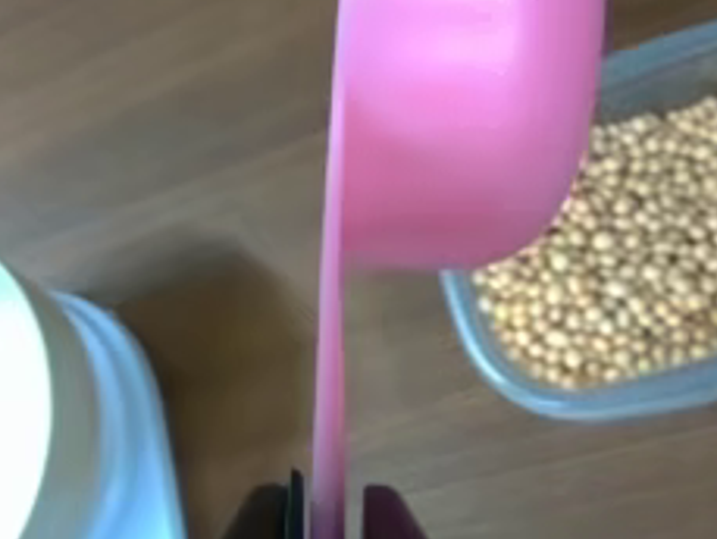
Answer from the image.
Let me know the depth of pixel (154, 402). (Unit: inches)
18.8
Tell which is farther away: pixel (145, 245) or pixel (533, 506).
pixel (145, 245)
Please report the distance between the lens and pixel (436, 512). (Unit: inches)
17.0
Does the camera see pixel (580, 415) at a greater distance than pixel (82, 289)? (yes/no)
no
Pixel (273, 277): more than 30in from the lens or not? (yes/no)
no
